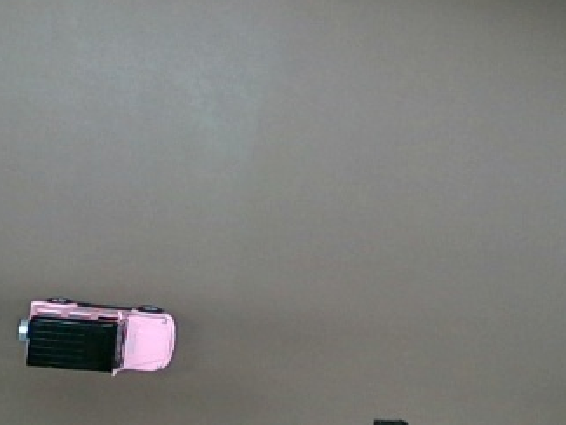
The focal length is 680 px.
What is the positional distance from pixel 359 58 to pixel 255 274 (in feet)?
0.740

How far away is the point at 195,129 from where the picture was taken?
24.08 inches

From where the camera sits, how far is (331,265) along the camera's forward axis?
64.7 cm

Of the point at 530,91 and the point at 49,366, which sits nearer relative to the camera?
the point at 49,366

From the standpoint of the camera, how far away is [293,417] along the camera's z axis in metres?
0.648

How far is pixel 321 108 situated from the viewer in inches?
25.03

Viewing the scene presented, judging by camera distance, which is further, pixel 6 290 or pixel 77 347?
pixel 6 290

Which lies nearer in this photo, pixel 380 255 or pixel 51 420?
pixel 51 420

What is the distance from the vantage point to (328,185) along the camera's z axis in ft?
2.106

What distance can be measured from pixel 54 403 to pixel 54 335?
0.311 ft

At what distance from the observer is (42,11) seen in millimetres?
575

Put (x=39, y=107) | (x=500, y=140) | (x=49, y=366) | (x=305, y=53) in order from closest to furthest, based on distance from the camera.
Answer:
(x=49, y=366), (x=39, y=107), (x=305, y=53), (x=500, y=140)

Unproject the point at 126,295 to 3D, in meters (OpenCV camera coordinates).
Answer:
(-0.143, 0.075, 0.607)

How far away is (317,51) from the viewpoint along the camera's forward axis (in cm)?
63.2

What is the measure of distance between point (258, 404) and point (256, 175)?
0.705ft

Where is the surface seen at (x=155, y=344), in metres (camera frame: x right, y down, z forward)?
(-0.110, 0.113, 0.579)

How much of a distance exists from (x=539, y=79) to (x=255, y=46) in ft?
0.933

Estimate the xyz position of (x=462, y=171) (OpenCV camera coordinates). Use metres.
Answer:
(0.172, -0.040, 0.670)

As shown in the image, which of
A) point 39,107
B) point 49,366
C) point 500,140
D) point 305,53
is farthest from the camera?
point 500,140

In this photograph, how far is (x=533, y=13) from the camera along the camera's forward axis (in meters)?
0.677

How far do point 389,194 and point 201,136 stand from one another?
7.38 inches

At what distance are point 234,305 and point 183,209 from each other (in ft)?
0.330

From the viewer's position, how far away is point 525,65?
678 millimetres
